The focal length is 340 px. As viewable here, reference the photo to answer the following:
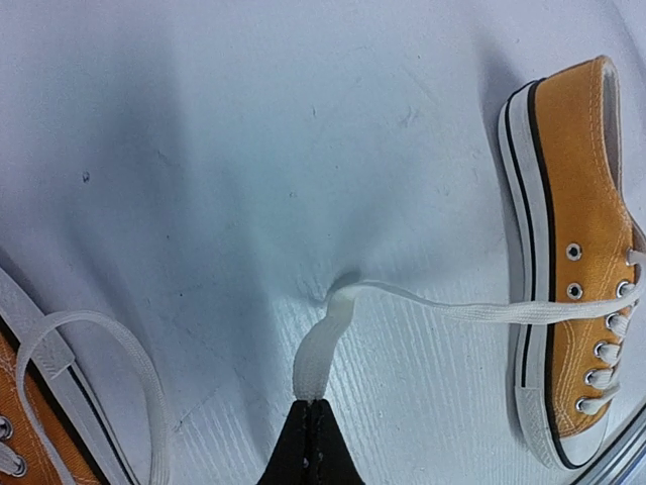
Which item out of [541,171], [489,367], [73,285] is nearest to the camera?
[73,285]

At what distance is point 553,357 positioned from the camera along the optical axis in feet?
0.478

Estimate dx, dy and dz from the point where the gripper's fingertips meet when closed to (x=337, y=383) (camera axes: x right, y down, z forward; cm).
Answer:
(1.1, 1.7, 5.7)

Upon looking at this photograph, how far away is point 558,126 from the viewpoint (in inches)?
5.38

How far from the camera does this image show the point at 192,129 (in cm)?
14.2

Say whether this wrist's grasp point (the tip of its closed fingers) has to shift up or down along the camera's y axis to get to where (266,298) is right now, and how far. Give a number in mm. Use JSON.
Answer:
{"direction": "up", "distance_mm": 25}

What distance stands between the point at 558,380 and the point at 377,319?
111mm

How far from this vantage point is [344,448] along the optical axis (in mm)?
67

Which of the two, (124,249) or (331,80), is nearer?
(124,249)

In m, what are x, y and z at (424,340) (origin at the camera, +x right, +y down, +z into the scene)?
(0.055, 0.052, 0.161)

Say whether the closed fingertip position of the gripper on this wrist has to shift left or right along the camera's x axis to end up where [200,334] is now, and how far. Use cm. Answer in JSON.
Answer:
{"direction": "left", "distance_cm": 5.0}

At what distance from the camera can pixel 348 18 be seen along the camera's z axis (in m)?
0.161

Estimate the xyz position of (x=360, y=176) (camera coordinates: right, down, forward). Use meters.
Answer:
(0.022, -0.028, 0.158)

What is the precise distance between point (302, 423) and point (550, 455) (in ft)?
0.596

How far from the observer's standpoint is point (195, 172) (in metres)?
0.141

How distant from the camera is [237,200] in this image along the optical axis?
0.145 m

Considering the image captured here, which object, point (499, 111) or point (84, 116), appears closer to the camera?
point (84, 116)

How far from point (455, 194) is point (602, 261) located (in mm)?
85

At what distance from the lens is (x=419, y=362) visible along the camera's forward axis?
160 mm

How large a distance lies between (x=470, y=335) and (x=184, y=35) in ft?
0.706

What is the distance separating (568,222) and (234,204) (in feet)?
0.528

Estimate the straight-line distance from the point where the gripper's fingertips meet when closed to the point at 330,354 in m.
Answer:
0.055

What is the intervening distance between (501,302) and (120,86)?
0.229 metres

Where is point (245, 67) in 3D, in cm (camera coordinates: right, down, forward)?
(-3.3, -8.0, 14.8)

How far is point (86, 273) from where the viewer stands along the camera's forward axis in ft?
0.422

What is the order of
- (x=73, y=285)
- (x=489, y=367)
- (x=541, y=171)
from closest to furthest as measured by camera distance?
(x=73, y=285) < (x=541, y=171) < (x=489, y=367)
